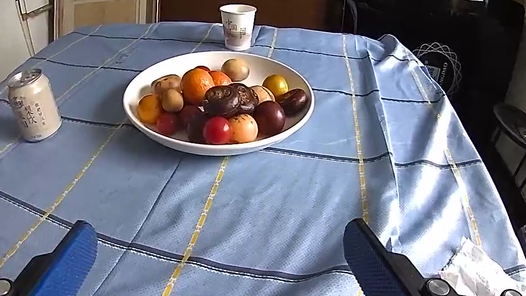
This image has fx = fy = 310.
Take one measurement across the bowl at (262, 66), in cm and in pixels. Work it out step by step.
Real size ≈ 25.2 cm
Edges: (123, 103), (314, 103)
Size in pixels = 314 − 123 = 191 px
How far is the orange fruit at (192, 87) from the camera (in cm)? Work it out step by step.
Real size ≈ 4.3 cm
Edges: (185, 99), (205, 70)
Size in pixels = √((205 − 185)² + (99 − 70)²) = 35 px
Depth = focal length × real size ÷ size in pixels = 310 × 4.3 ÷ 35 = 38.1 cm
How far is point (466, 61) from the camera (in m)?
1.08
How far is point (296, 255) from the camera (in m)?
0.25
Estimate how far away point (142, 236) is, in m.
0.27
